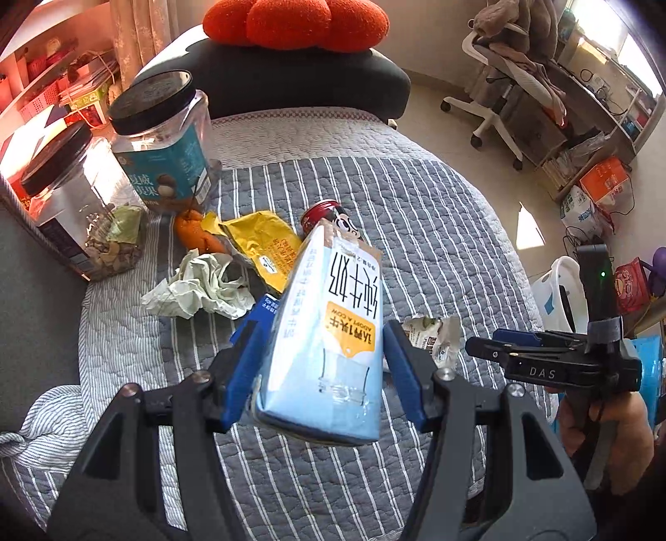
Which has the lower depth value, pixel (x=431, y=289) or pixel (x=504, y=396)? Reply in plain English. It's pixel (x=504, y=396).
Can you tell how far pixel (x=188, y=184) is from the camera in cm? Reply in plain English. 23.5cm from the camera.
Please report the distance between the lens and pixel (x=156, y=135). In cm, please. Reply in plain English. Roughly 17.3cm from the viewpoint.
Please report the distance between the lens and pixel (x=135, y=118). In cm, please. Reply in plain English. It's 14.9cm away.
